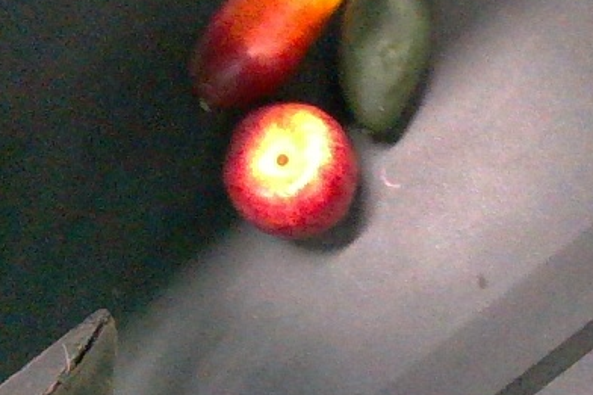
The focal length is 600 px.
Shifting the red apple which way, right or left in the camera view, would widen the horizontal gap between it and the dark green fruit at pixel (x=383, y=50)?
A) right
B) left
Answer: B) left
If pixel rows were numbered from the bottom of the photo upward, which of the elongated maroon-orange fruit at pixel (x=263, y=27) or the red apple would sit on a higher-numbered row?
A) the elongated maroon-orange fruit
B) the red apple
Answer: A) the elongated maroon-orange fruit
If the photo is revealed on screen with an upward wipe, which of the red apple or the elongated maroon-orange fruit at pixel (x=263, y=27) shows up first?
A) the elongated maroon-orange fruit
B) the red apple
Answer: B) the red apple
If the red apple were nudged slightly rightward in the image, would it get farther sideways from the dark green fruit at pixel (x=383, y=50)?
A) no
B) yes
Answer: A) no
